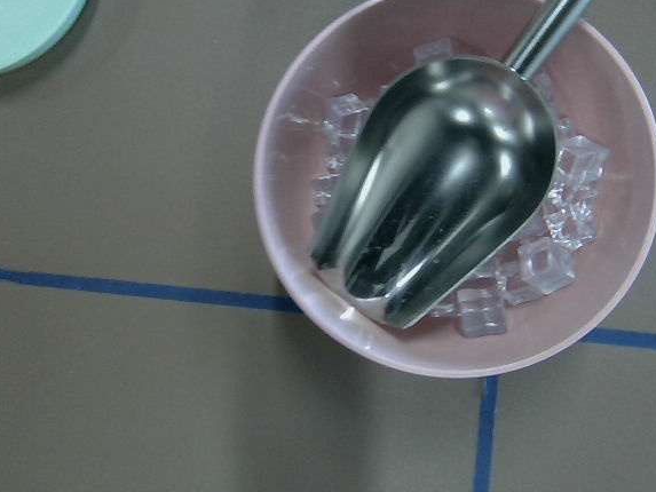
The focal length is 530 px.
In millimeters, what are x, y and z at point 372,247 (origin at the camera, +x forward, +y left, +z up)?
(262, -22, -1)

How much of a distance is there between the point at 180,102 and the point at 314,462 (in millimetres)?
254

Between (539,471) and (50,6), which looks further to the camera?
(50,6)

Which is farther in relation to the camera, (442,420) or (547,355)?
(442,420)

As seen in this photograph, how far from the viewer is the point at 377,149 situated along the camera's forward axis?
9.83 inches

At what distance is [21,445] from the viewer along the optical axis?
0.36 metres

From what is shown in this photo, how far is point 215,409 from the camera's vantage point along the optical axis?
13.65 inches

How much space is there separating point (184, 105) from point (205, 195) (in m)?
0.06

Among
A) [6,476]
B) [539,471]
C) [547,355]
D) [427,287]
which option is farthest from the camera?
[6,476]

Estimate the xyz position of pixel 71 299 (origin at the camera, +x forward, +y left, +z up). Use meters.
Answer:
(0.364, 0.174, -0.036)

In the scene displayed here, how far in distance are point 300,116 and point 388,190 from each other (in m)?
0.08

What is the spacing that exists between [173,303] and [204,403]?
0.223 feet

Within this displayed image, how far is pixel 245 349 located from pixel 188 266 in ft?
0.22

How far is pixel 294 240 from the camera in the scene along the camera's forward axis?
28.3cm

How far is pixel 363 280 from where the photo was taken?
0.882 feet

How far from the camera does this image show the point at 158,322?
13.99 inches

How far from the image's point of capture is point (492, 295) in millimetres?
284

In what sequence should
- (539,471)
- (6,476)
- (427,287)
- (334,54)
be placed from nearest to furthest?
(427,287)
(334,54)
(539,471)
(6,476)

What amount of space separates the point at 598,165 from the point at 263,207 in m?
0.18

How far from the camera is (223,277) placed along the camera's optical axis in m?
0.35

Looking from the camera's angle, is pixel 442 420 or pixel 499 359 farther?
pixel 442 420

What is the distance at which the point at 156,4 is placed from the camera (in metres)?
0.37

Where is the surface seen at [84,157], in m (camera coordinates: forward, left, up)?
(0.370, 0.169, 0.062)
